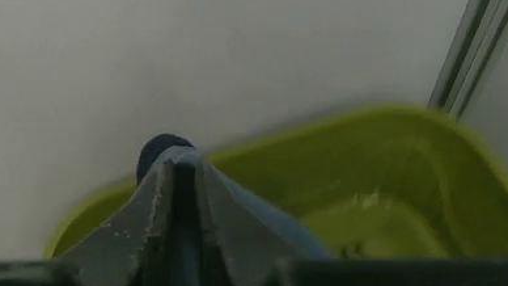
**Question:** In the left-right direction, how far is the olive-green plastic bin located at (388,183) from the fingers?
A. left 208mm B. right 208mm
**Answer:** B

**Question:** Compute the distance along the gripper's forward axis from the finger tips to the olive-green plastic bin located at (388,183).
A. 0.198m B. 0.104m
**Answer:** A

